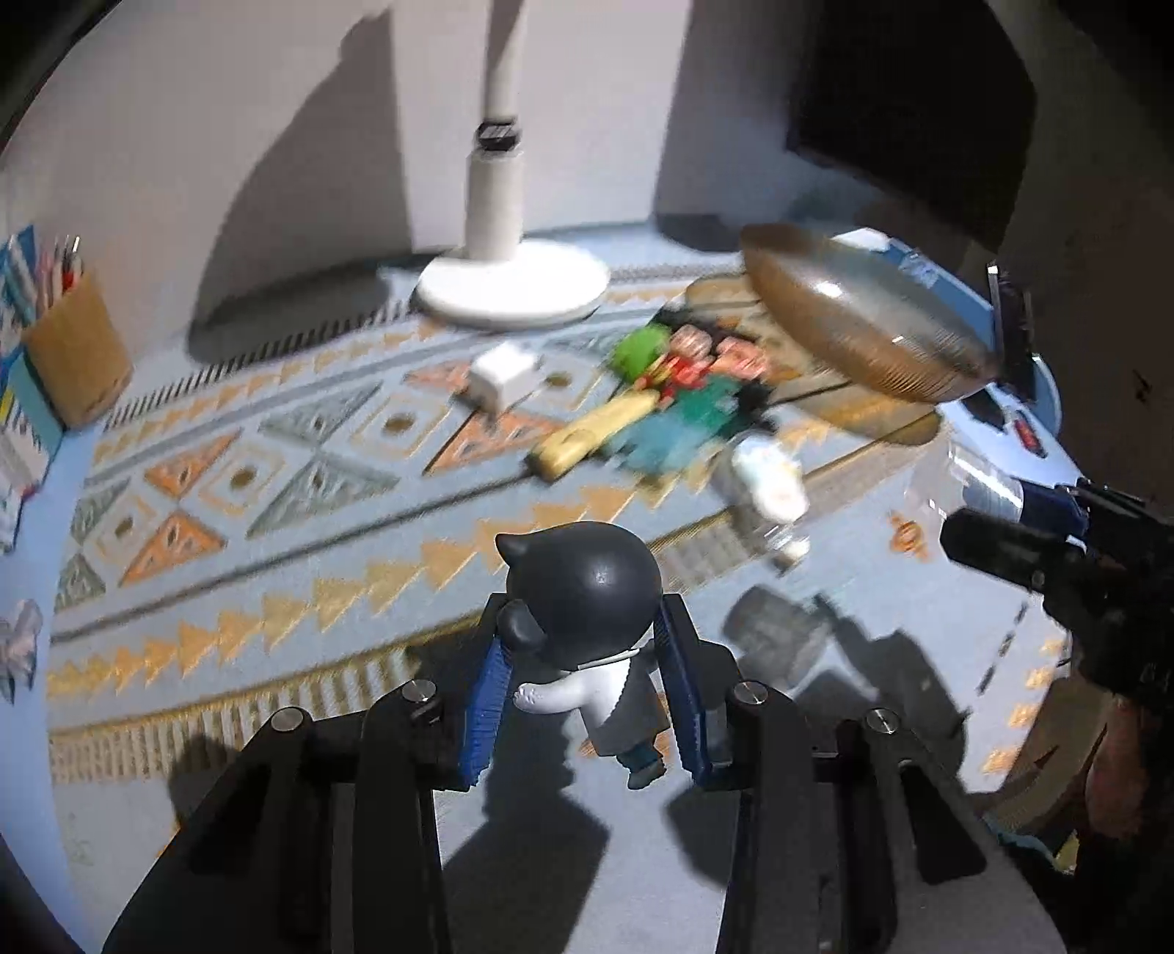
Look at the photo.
the white charger cube grip opening - 3 centimeters
the black-headed toy figurine @ (580, 584) distance from the red-clothed figurine @ (687, 362) - 19 centimeters
farthest of the white charger cube and the black-headed toy figurine @ (580, 584) - The white charger cube
